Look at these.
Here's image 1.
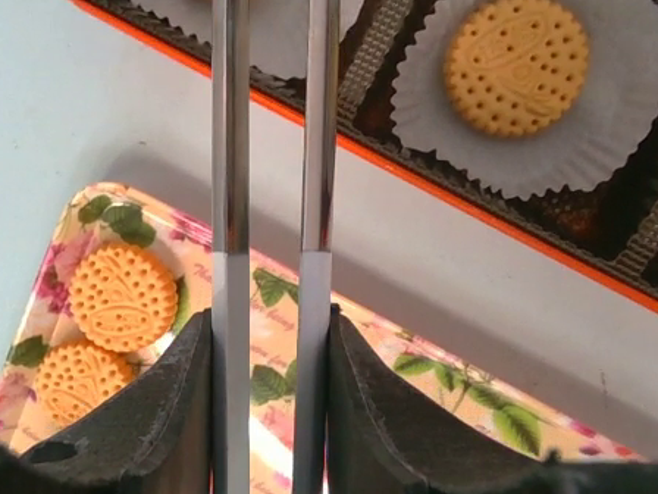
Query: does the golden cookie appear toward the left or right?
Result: right
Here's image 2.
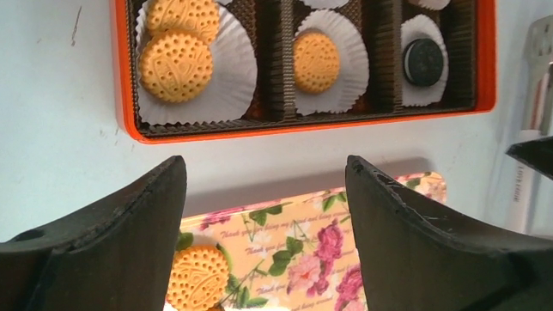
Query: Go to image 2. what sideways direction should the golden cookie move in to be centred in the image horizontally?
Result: right
